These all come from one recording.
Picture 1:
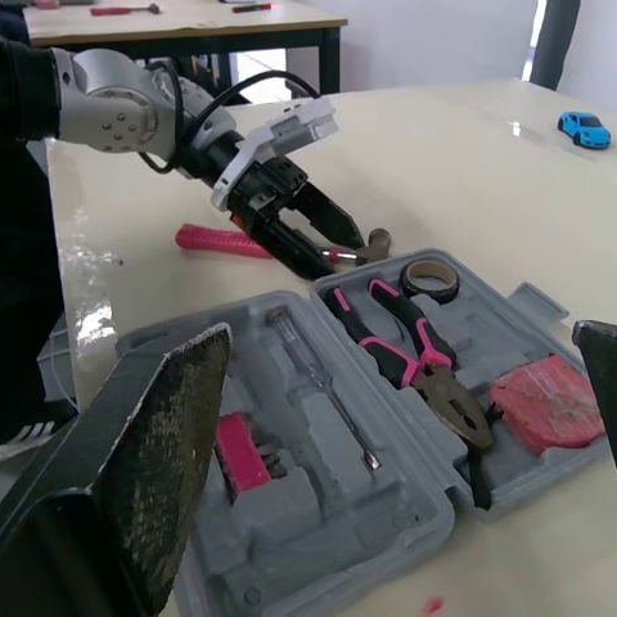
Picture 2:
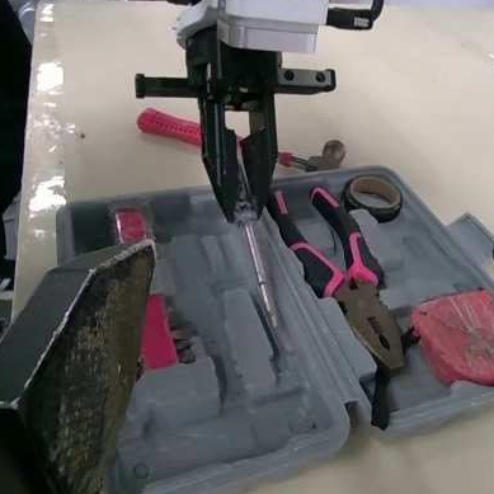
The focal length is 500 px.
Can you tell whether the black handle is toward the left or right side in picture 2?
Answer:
right
